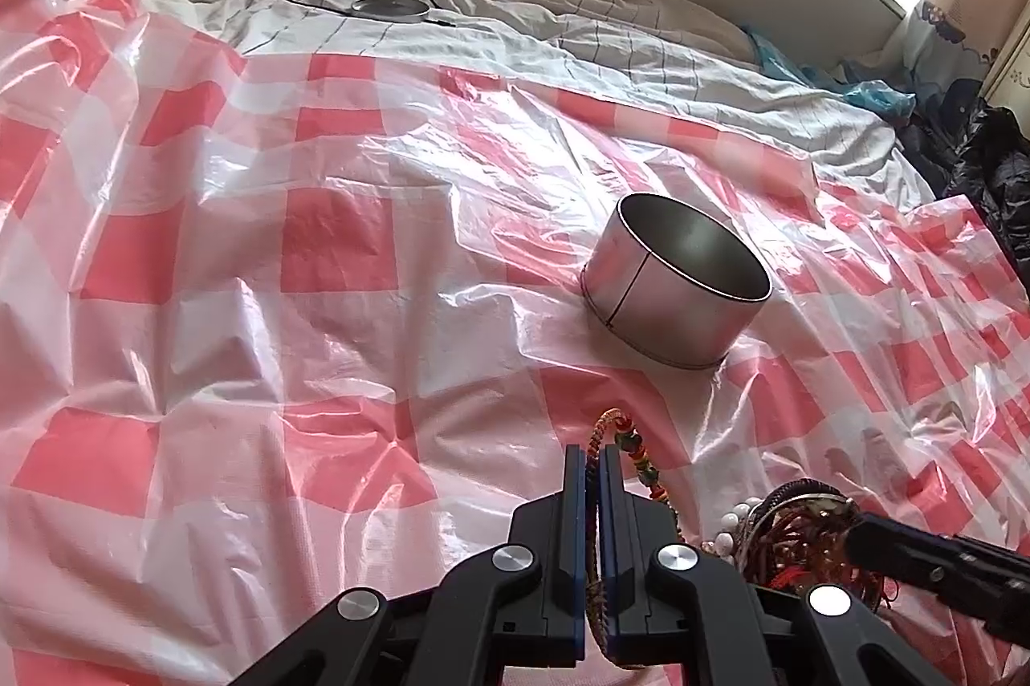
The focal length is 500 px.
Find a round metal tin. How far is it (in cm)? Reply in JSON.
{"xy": [679, 279], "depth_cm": 22.9}
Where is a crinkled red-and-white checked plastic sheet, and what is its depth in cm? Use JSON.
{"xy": [225, 311], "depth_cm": 16.8}
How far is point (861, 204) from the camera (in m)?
0.635
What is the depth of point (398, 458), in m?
0.172
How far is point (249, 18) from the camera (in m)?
0.354
